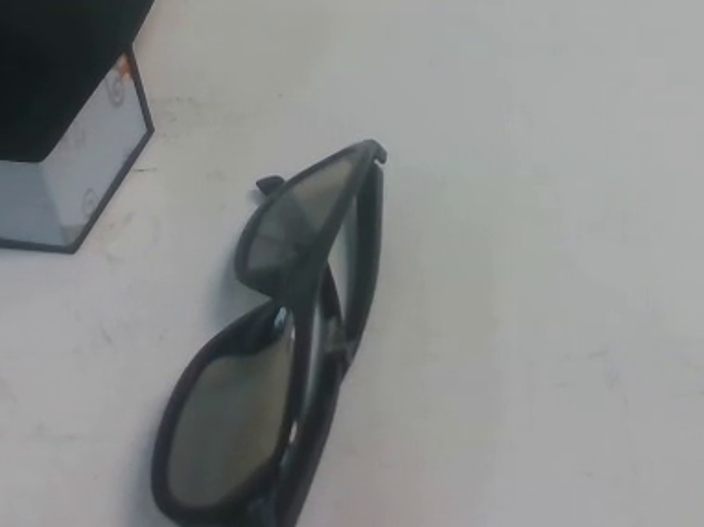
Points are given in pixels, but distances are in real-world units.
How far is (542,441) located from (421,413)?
0.111ft

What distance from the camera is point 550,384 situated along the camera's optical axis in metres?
0.305

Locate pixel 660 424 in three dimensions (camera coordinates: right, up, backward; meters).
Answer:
(0.081, -0.042, -0.290)

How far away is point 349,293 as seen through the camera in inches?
13.11

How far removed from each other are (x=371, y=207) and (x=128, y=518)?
0.395 ft

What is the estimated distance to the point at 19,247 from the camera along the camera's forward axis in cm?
37.6

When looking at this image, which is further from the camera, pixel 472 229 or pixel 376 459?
pixel 472 229

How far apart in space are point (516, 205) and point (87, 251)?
141mm

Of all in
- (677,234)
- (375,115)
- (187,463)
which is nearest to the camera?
(187,463)

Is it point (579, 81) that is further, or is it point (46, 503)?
point (579, 81)

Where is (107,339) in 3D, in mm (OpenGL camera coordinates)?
(-73, -23, -339)

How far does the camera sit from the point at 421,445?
0.295 m

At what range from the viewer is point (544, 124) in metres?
0.393

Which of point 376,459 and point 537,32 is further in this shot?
point 537,32

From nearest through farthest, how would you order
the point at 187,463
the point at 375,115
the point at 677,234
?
the point at 187,463 → the point at 677,234 → the point at 375,115

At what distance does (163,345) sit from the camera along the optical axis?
335 mm

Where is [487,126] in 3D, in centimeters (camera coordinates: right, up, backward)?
(4.8, 4.9, -39.6)

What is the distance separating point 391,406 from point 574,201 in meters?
0.101

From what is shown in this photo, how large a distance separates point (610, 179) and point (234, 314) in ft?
0.430

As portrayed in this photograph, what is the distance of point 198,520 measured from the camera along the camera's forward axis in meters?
0.269

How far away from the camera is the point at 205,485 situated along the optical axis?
28.0 centimetres

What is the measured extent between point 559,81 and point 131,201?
0.161m

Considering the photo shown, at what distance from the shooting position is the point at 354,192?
1.104 feet
